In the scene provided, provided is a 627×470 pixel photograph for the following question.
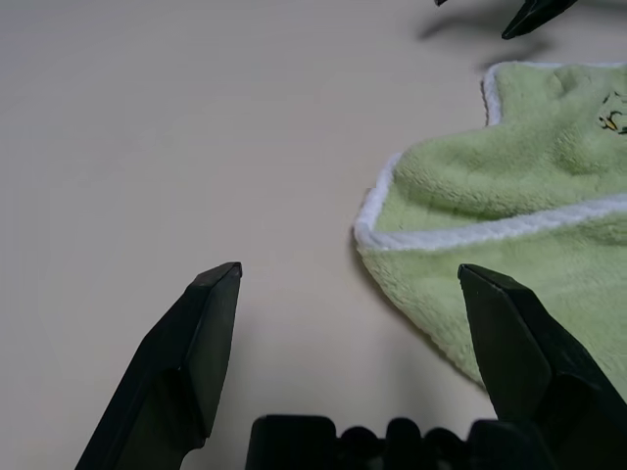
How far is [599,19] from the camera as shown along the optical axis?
1.157 feet

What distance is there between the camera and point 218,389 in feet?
0.308

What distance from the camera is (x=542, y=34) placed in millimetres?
344

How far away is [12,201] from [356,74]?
28.0 centimetres

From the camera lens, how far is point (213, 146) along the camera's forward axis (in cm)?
28.6

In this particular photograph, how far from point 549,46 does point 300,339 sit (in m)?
0.335

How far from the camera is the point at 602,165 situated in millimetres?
234

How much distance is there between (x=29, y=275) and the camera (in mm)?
225

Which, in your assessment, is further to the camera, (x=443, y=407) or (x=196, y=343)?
(x=443, y=407)

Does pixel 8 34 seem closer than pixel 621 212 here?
No

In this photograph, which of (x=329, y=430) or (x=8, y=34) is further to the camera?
(x=8, y=34)

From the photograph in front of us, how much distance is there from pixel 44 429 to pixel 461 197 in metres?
0.235

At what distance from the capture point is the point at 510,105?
0.278m

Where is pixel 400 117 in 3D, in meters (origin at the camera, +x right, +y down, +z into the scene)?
(0.064, -0.089, 0.283)

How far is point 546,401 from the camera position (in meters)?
0.075

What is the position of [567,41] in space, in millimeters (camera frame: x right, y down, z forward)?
(222, -172, 333)

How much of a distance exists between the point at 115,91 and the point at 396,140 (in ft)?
0.865
